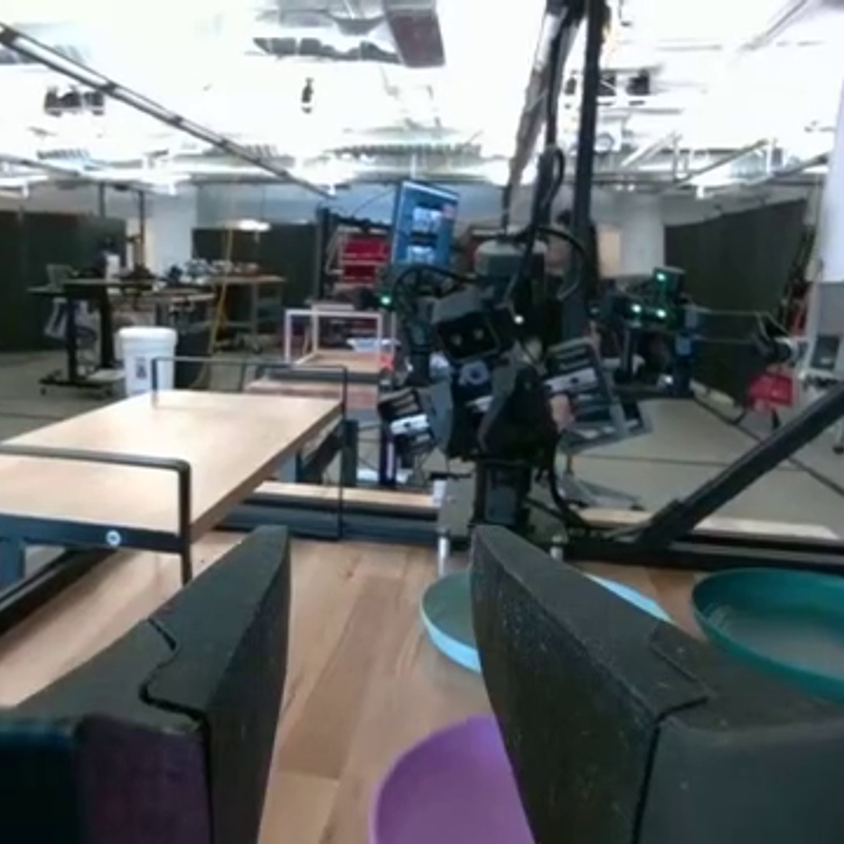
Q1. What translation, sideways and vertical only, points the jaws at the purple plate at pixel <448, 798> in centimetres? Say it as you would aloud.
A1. Right: five centimetres, then down: twenty-five centimetres

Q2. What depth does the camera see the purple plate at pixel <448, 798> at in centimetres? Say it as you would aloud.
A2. Thirty-eight centimetres

